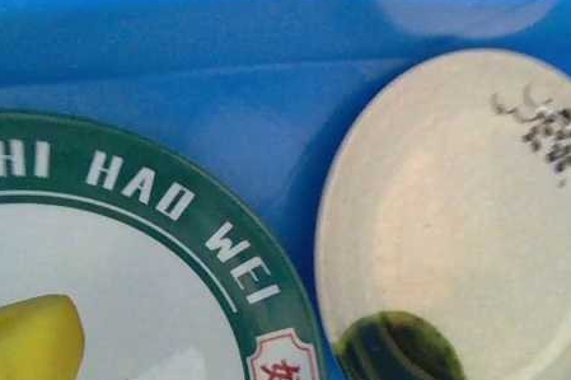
If the photo were rotated 360 degrees, which side would the green-rimmed plate at column 34, row 205 end up on, right or left?
=> Left.
Is the strip of image to the left of the cream plate at column 483, row 201 narrower than the strip to its right?
=> No.
